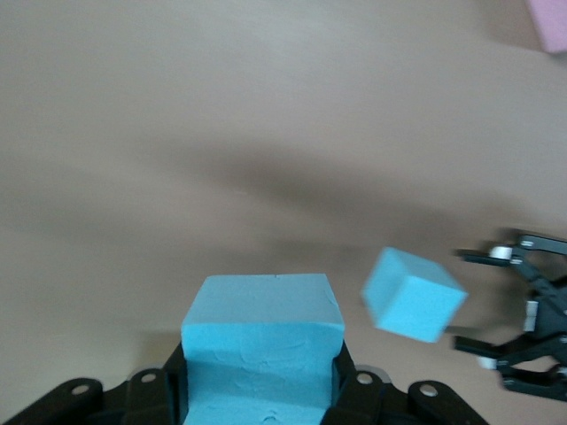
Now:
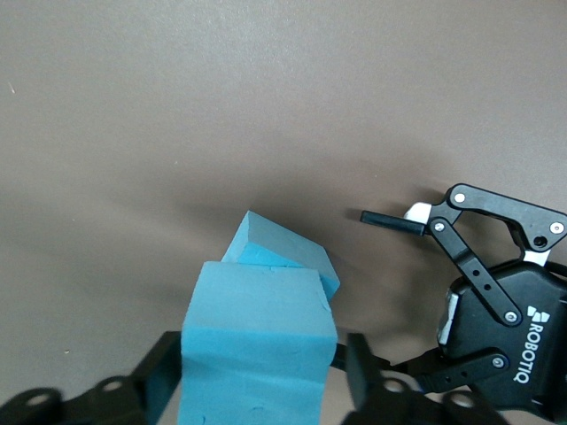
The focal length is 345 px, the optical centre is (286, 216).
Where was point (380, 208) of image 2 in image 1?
[482, 243]
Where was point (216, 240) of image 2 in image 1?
[370, 276]
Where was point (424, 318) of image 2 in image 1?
[516, 313]
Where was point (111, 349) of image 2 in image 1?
hidden
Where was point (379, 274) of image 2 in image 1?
[482, 287]
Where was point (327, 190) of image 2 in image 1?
[445, 236]
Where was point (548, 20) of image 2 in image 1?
out of view
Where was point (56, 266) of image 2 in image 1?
hidden
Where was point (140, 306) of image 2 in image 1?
hidden
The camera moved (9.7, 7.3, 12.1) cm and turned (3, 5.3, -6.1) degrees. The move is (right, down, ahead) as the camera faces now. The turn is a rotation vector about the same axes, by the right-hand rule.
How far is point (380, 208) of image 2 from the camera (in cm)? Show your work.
Match in image 1: (482, 243)
Lens distortion: small
Without the rotation = (482, 243) rotated by (-3, -5.3, 6.1) degrees = (438, 278)
Shift in y = 278 - 208 = 70 px
Pixels from centre = 278 - 216 = 62 px
Depth = (focal length * move down - pixels from centre * move ahead) / shift = (345 * 7.3 - 62 * 12.1) / 70 = (2518.5 - 750.2) / 70 = 1768.3 / 70 = 25.3 cm
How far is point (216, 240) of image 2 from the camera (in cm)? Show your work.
Match in image 1: (370, 276)
Lens distortion: small
Without the rotation = (370, 276) rotated by (-3, -5.3, 6.1) degrees = (330, 300)
Shift in x = 330 - 216 = 114 px
Pixels from centre = 330 - 286 = 44 px
Depth = (focal length * move right - pixels from centre * move ahead) / shift = (345 * 9.7 - 44 * 12.1) / 114 = (3346.5 - 532.4) / 114 = 2814.1 / 114 = 24.7 cm
